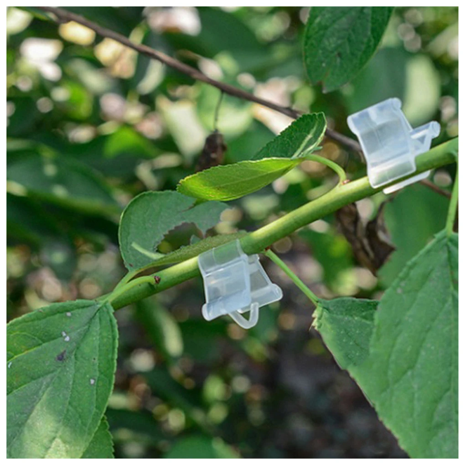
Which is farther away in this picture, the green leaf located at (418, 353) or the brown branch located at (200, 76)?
brown branch
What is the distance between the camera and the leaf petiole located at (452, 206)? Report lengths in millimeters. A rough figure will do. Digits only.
302
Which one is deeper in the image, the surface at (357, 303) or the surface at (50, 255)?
surface at (50, 255)
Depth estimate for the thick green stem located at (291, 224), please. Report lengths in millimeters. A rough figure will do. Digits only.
316
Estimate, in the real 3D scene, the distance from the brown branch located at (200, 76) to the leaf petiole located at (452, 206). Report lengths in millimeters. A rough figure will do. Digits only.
158
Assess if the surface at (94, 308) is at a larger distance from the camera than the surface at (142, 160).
no
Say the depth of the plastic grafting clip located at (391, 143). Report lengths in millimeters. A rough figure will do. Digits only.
310
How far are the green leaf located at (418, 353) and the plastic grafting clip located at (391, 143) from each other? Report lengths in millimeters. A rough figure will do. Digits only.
62
